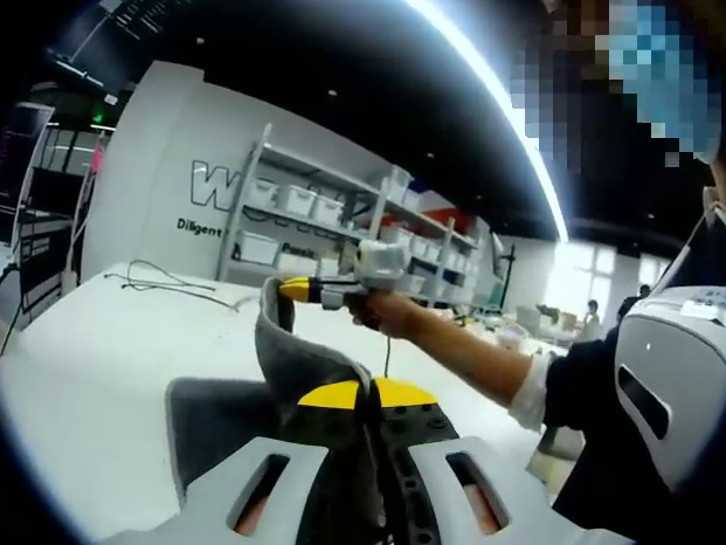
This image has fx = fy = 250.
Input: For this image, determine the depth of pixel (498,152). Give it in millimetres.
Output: 2590mm
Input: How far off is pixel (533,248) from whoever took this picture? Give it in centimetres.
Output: 481.5cm
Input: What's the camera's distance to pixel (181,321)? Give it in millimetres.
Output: 492mm
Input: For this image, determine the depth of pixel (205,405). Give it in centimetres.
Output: 26.1cm
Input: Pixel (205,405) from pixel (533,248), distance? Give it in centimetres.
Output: 625.6cm
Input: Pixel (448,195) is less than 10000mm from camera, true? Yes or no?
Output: yes
